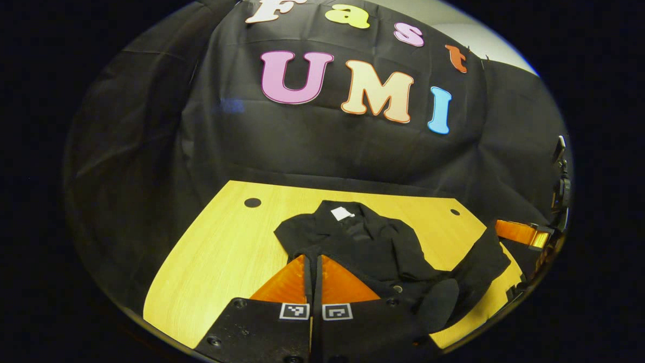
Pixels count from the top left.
Could you estimate how far the point at (212, 132) is from the camera?
(A) 117.1 centimetres
(B) 211.1 centimetres
(C) 65.0 centimetres
C
Find the distance between the point at (215, 241) and the camera.
(A) 17.2 centimetres
(B) 30.2 centimetres
B
Let me know the depth of the point at (400, 96).
(A) 39.8 centimetres
(B) 61.2 centimetres
B
20 centimetres — is the point at (375, 57) closer than that to the camera?
(A) No
(B) Yes
A
What depth does the camera see the point at (251, 60) at?
(A) 24.7 centimetres
(B) 11.8 centimetres
(C) 51.7 centimetres
C
From this vantage point, how far off is the point at (441, 211)?
(A) 54.0 centimetres
(B) 25.2 centimetres
A
How far is the point at (207, 80) from me, looking through this camera?
(A) 52.5 centimetres
(B) 25.1 centimetres
A
How far is the point at (212, 132) from the point at (251, 60)?
(A) 26.6 centimetres
(B) 41.9 centimetres
(C) 16.9 centimetres
B
